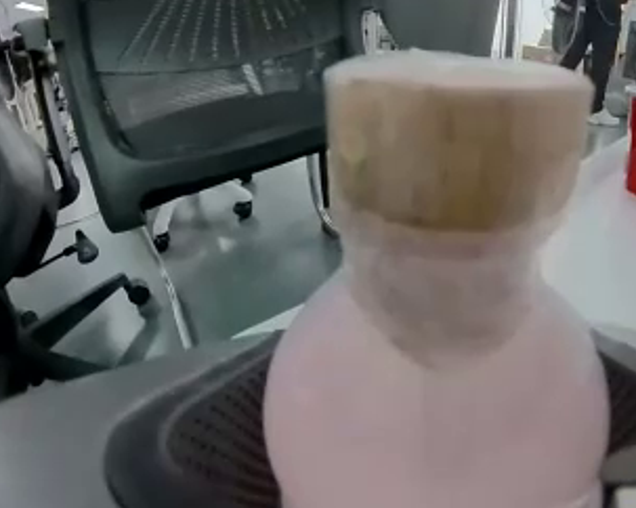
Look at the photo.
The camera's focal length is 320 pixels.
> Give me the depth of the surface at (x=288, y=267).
99.5 centimeters
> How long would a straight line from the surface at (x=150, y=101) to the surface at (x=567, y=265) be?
48.8 centimeters
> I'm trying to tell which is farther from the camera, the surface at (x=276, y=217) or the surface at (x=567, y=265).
the surface at (x=276, y=217)
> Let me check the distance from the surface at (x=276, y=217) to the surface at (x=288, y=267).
27.7 centimeters
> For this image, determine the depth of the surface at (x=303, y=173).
142.6 centimeters
